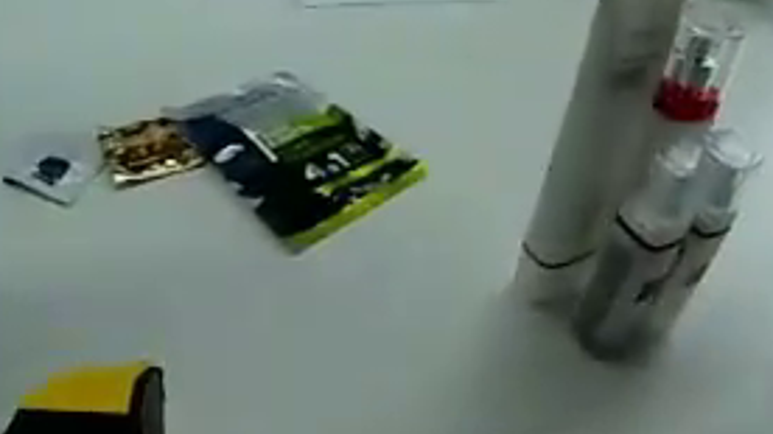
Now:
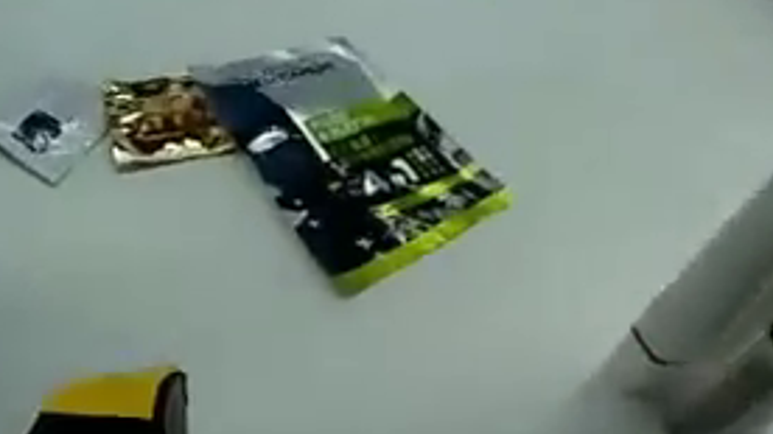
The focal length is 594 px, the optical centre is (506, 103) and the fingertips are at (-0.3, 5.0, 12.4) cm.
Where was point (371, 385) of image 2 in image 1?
[317, 314]
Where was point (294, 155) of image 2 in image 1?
[250, 160]
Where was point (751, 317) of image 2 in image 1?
[607, 213]
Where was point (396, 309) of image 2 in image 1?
[336, 261]
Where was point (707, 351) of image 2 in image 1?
[580, 250]
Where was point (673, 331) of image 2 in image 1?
[549, 237]
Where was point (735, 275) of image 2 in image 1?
[575, 175]
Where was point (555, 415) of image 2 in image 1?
[474, 329]
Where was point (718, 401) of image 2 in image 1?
[595, 291]
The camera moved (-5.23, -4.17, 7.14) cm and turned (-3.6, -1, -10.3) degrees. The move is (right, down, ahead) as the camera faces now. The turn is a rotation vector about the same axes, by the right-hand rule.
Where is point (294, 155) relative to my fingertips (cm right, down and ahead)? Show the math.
In image 1: (250, 160)
Lens distortion: significant, but it mostly cancels in the depth
Corrected for the turn = (250, 160) rotated by (3.6, 1, 10.3) degrees = (260, 77)
Disparity in y = 77 - 155 = -78 px
Pixels from centre = 77 - 103 = -26 px
Depth = (focal length * move down - pixels from centre * move ahead) / disparity = (594 * (-4.17) - (-26) * 7.14) / (-78) = (-2476.98 - (-185.64)) / (-78) = -2291.34 / (-78) = 29.4 cm
Right of the camera ~ -11.0 cm
Down from the camera ~ 2.7 cm
Offset = (right, down, depth) - fingertips = (-11.0, 2.7, 29.4) - (-0.3, 5.0, 12.4) = (-10.7, -2.3, 17.0) cm
If I closed now, would that point be between the fingertips? no
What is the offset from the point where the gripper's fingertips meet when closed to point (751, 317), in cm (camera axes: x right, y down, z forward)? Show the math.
In image 1: (607, 213)
Lens distortion: too large to triangulate
Depth ~ 22.2 cm
Right of the camera ~ 10.3 cm
Down from the camera ~ 9.0 cm
Offset = (right, down, depth) - fingertips = (10.3, 9.0, 22.2) - (-0.3, 5.0, 12.4) = (10.6, 4.0, 9.8) cm
If I closed now, would that point be between the fingertips? no
